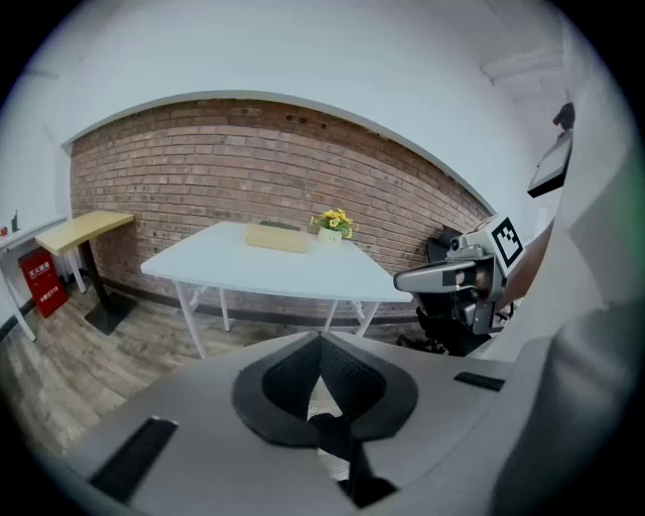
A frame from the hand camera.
What's nearer the camera in this picture, the spot at pixel (x=453, y=206) or the spot at pixel (x=254, y=172)? Reply in plain English.
Answer:
In the comparison between the spot at pixel (x=453, y=206) and the spot at pixel (x=254, y=172), the closer to the camera is the spot at pixel (x=254, y=172).
Give an estimate of the distance between the spot at pixel (x=453, y=206) and the spot at pixel (x=186, y=279). Reply in plain English.
Answer:
The spot at pixel (x=453, y=206) and the spot at pixel (x=186, y=279) are 171.9 centimeters apart.
Is it the case that the spot at pixel (x=289, y=249) lies farther from the camera than the spot at pixel (x=186, y=279)? Return a boolean.
Answer:
True
At what distance from the camera does the spot at pixel (x=238, y=295) appear? Reply in plain English.
Answer:
From the viewpoint of this photo, the spot at pixel (x=238, y=295) is 100.1 centimeters away.
How far does the spot at pixel (x=287, y=333) lie from the point of view of this shot? Reply in plain English.
Answer:
The photo places the spot at pixel (x=287, y=333) at a depth of 109.0 centimeters.
